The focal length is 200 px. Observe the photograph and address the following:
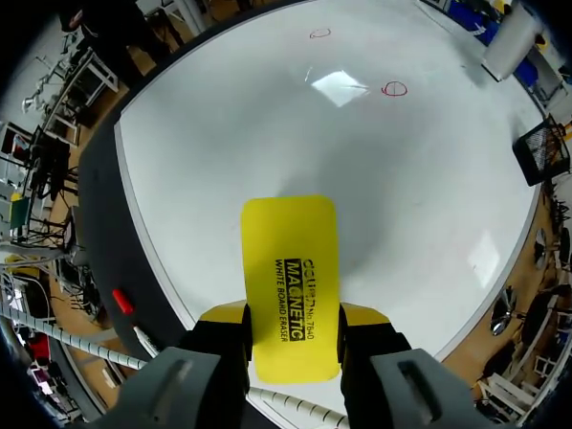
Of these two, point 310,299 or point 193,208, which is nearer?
point 310,299

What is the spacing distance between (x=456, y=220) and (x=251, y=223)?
195mm

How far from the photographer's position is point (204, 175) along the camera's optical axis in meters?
0.19

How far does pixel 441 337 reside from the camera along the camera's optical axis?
13.1 cm

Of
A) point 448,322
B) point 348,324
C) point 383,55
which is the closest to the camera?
point 348,324

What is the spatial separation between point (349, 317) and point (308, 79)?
9.31 inches

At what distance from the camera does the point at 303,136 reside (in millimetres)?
185

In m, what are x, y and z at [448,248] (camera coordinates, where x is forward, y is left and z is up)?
(0.146, -0.156, -0.033)

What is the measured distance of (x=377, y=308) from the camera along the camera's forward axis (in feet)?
0.49

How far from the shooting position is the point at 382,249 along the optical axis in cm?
15.8

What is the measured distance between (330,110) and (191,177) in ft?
0.53

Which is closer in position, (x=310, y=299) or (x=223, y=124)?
(x=310, y=299)

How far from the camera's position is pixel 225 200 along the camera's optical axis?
18.6 centimetres

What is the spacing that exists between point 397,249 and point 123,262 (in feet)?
1.05

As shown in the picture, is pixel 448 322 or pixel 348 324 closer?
pixel 348 324

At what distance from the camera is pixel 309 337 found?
0.08m

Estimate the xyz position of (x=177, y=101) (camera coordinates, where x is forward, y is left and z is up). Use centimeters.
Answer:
(22.6, 15.8, 16.2)

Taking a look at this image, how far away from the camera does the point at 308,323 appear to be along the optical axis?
8.4 cm

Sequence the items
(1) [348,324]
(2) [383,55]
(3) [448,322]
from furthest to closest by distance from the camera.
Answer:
(2) [383,55]
(3) [448,322]
(1) [348,324]

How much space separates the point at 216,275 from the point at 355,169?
16.1cm

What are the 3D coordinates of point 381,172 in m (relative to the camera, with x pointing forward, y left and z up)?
(0.168, -0.087, 0.039)

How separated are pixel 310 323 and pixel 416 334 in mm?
140

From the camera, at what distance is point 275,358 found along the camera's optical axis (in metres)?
0.08
